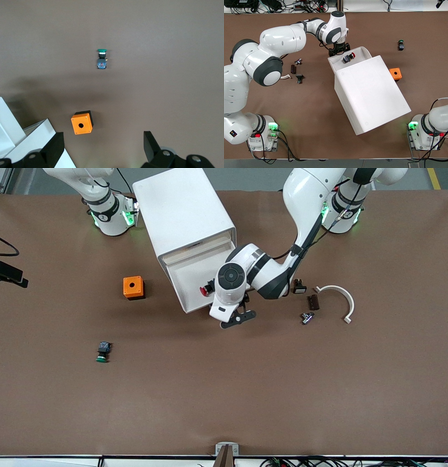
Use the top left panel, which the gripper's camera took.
- Quick sanity check: is the orange block near (81, 123) closer than 19 centimetres to the end effector tips?
- No.
- Quick sanity check: is the green-capped button near (101, 58) closer than 70 centimetres to the end effector tips?
- Yes.
